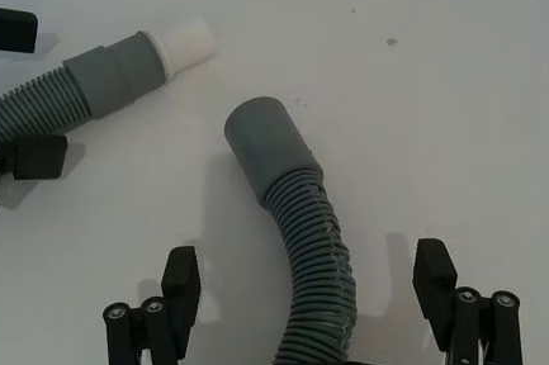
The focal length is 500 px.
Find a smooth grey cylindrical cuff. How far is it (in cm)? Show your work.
Pixel: (268, 145)
Opposite edges: (239, 161), (297, 130)
Size in pixels = √((297 - 239)² + (161 - 130)²) = 66 px
True size ≈ 2.3 cm
Distance = focal length · true size / size in pixels = 500 · 2.3 / 66 = 17.4 cm
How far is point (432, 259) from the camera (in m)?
0.164
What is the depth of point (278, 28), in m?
0.224
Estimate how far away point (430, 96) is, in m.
0.206
